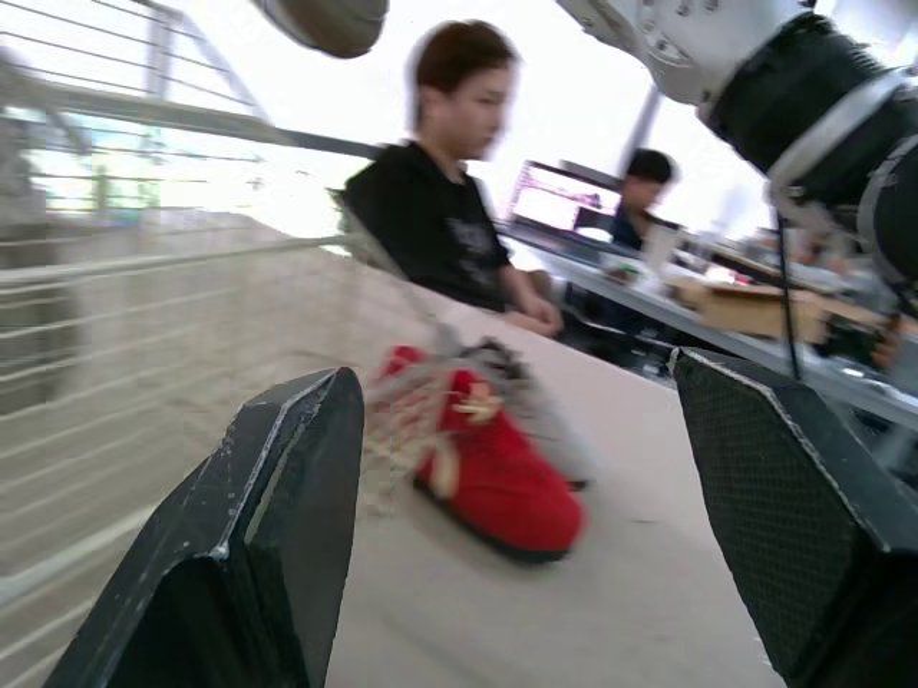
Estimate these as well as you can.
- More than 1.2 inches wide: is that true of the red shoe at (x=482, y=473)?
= Yes
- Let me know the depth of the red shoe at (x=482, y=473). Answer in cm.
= 32.6
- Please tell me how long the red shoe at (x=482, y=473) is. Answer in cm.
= 10.2
